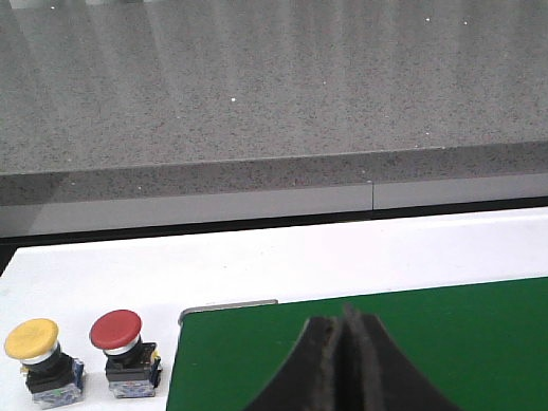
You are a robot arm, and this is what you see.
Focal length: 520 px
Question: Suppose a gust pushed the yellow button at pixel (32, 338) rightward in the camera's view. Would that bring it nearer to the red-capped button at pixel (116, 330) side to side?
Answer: yes

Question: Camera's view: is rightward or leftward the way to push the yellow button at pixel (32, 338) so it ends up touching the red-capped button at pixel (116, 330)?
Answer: rightward

